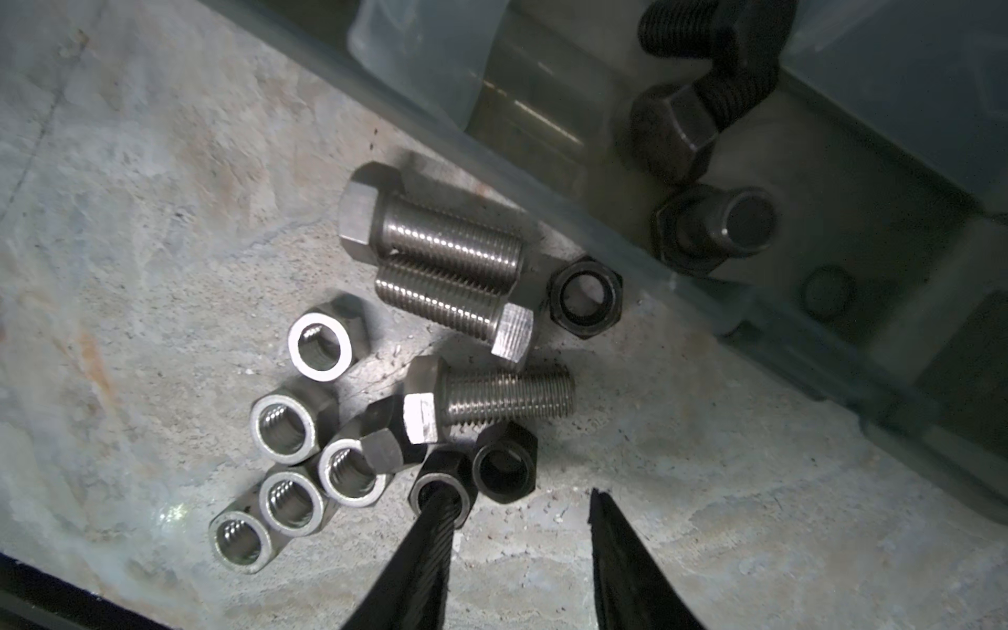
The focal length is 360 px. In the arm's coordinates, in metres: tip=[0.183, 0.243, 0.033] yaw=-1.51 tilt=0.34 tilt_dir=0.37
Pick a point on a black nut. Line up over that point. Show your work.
Black nut: pixel (505, 442)
Going straight down, the gripper lands at: (518, 472)
Error right in the picture ≈ -0.003 m
Error up in the picture ≈ 0.010 m
Picture right, in the arm's axes = (cos(yaw), sin(yaw)) = (cos(-1.51), sin(-1.51)) = (0.061, -0.998)
Picture up, in the arm's axes = (-sin(yaw), cos(yaw)) = (0.998, 0.061)
Move = error right × picture right + error up × picture up = -0.003 × (0.061, -0.998) + 0.010 × (0.998, 0.061) = (0.010, 0.004) m
New position = tip + move = (0.183, 0.243) + (0.010, 0.004) = (0.193, 0.247) m
Length of the move = √(0.010² + 0.004²) = 0.011 m
Already lined up (within 0.02 m)? 0.011 < 0.02, so yes
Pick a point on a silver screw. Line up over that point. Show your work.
Silver screw: pixel (446, 399)
Going straight down, the gripper lands at: (518, 472)
Error right in the picture ≈ -0.020 m
Error up in the picture ≈ 0.025 m
Picture right, in the arm's axes = (cos(yaw), sin(yaw)) = (cos(-1.51), sin(-1.51)) = (0.061, -0.998)
Picture up, in the arm's axes = (-sin(yaw), cos(yaw)) = (0.998, 0.061)
Move = error right × picture right + error up × picture up = -0.020 × (0.061, -0.998) + 0.025 × (0.998, 0.061) = (0.024, 0.021) m
New position = tip + move = (0.183, 0.243) + (0.024, 0.021) = (0.207, 0.264) m
Length of the move = √(0.024² + 0.021²) = 0.032 m
Already lined up (within 0.02 m)? 0.032 ≥ 0.02, so no
